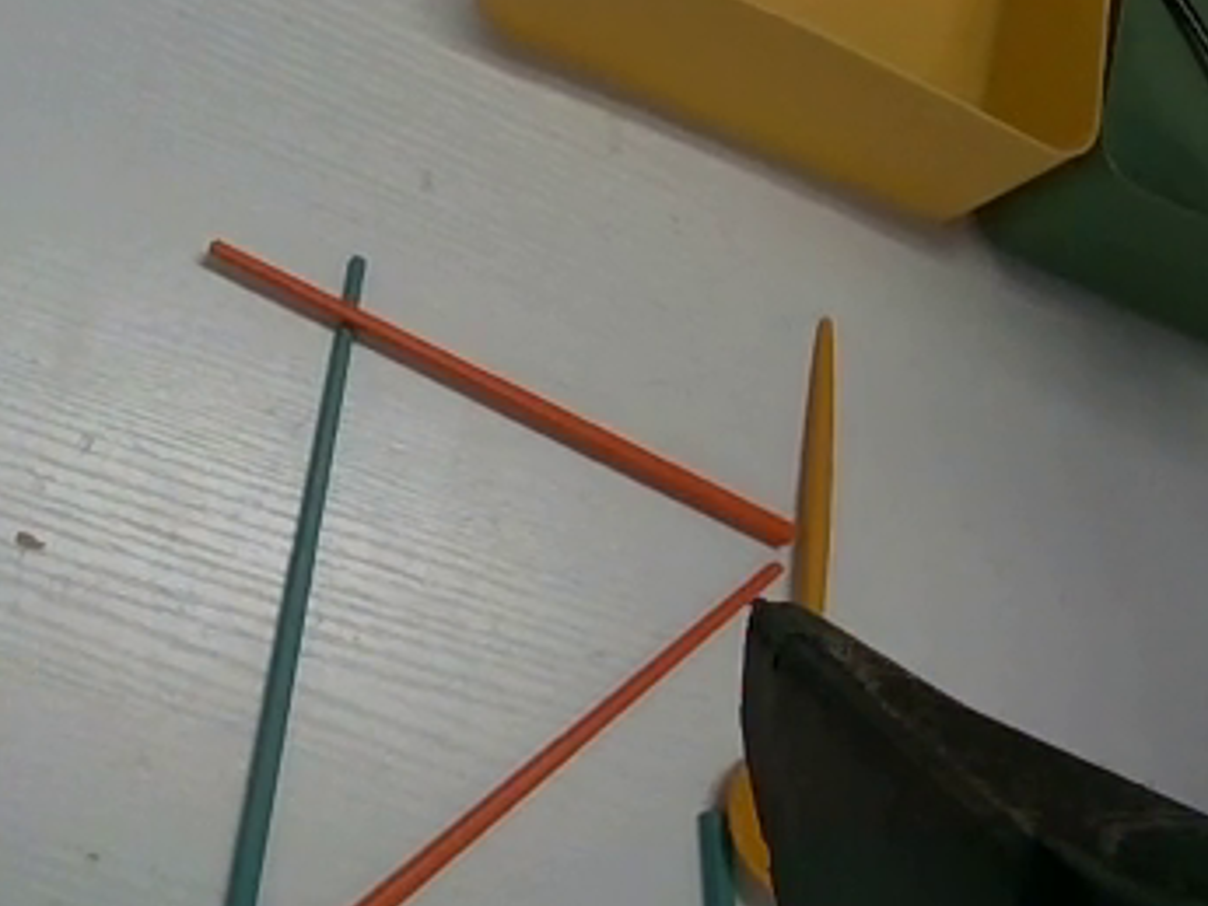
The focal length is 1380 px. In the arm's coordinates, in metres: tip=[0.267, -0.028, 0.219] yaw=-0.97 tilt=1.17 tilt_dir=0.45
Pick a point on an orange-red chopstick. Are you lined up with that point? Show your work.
Orange-red chopstick: at (404, 883)
Spot straight below the gripper: (112, 746)
Gap right in the picture ≈ 0.074 m
Gap up in the picture ≈ -0.033 m
Picture right, in the arm's axes = (cos(yaw), sin(yaw)) = (cos(-0.97), sin(-0.97)) = (0.565, -0.825)
Picture up, in the arm's axes = (-sin(yaw), cos(yaw)) = (0.825, 0.565)
Move = gap right × picture right + gap up × picture up = 0.074 × (0.565, -0.825) + (-0.033) × (0.825, 0.565) = (0.015, -0.080) m
Target = tip + move = (0.267, -0.028) + (0.015, -0.080) = (0.282, -0.108) m
Distance to move = √(0.015² + (-0.080)²) = 0.081 m
Lined up (within 0.02 m)? 0.081 ≥ 0.02, so no
